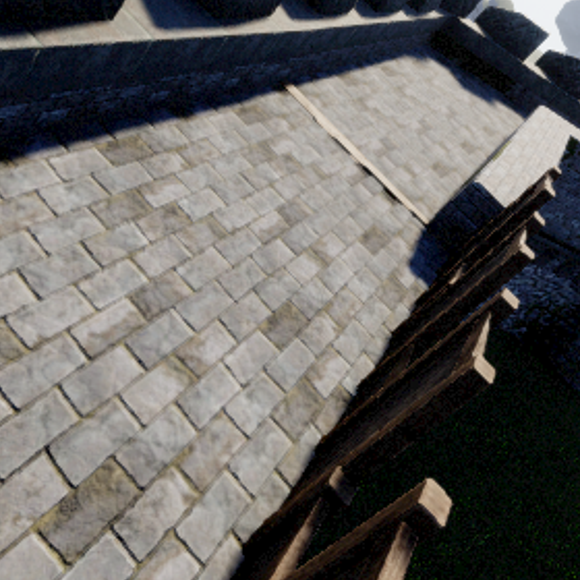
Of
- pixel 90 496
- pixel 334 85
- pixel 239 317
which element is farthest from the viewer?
pixel 334 85

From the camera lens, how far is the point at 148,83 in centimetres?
633

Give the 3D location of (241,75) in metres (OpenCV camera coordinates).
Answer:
(-0.62, -2.75, 8.06)

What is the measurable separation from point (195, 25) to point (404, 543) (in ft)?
17.6

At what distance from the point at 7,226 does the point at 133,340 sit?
1.25 m

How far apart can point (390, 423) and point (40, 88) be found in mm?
3575

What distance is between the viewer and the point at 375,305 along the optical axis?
7.31 m

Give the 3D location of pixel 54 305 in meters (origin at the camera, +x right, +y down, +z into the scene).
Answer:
(-1.63, 0.06, 4.71)

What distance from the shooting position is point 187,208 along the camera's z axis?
6280mm

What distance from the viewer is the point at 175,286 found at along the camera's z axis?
5.58 metres

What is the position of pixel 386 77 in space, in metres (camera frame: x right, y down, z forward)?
(1.98, -4.39, 13.00)

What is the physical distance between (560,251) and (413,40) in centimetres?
779

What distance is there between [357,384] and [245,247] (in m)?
1.63

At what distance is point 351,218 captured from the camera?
823 centimetres

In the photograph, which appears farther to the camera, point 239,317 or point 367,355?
point 367,355

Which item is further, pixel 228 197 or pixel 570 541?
pixel 570 541

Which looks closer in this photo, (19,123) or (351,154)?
(19,123)

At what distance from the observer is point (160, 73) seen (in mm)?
6319

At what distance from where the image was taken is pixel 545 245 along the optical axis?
61.6ft

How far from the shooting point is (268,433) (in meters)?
5.27

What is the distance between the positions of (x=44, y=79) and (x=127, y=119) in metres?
1.63

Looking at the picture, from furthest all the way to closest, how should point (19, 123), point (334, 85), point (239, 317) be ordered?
1. point (334, 85)
2. point (239, 317)
3. point (19, 123)

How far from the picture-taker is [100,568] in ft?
12.9
